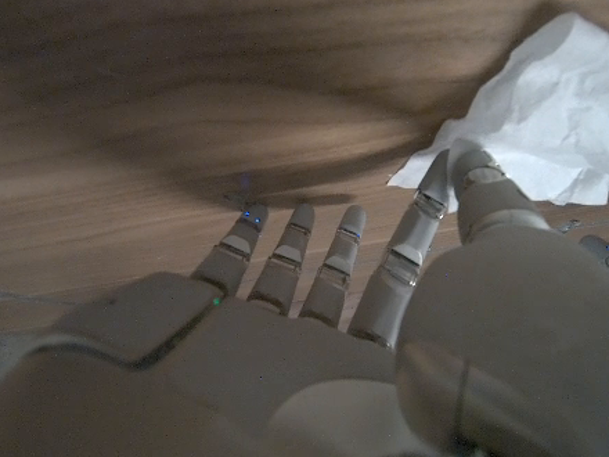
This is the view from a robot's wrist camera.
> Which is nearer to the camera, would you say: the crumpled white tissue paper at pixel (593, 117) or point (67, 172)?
The crumpled white tissue paper at pixel (593, 117)
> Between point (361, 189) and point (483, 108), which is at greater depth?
Point (361, 189)
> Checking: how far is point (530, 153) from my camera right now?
Approx. 5.0 inches
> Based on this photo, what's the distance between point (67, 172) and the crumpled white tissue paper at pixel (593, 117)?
Approx. 8.3 inches
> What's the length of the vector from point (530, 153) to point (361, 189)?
Approx. 3.3 inches
